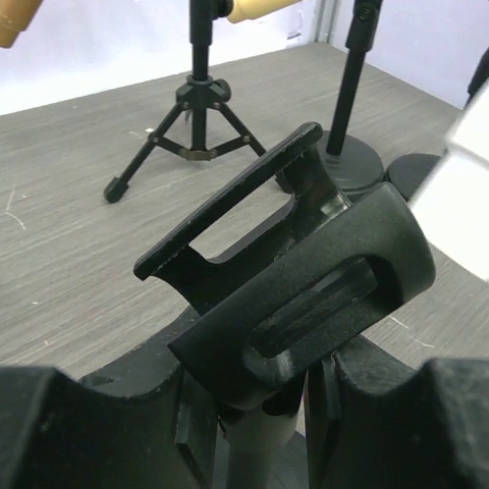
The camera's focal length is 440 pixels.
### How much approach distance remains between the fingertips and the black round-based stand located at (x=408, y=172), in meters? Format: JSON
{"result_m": 0.26}

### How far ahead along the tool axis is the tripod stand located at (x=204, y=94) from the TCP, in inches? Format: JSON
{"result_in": 10}

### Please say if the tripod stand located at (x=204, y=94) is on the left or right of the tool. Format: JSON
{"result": "left"}

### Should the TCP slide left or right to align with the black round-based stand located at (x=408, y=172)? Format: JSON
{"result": "right"}

